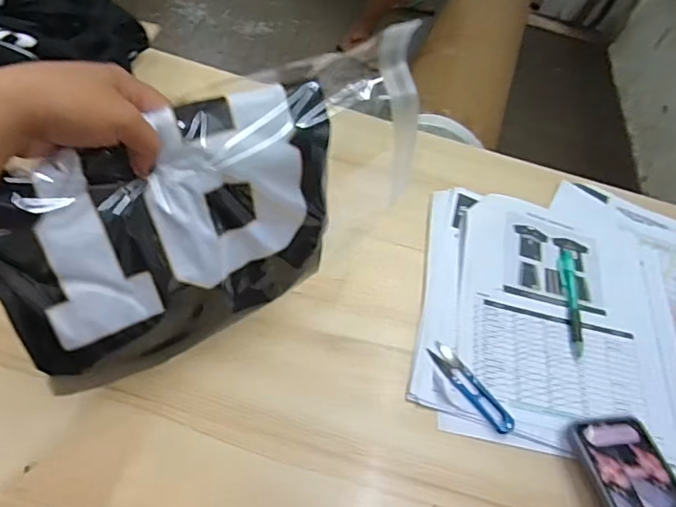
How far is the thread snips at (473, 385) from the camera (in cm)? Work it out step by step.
Edge pixels: (435, 344), (513, 431)
Physical span ≈ 11.4 cm
Span in the image = √((513 - 435)² + (431 - 344)²) = 117 px
Focal length ≈ 530 px
Depth = focal length × physical span / span in the image = 530 × 11.4 / 117 = 51.6 cm
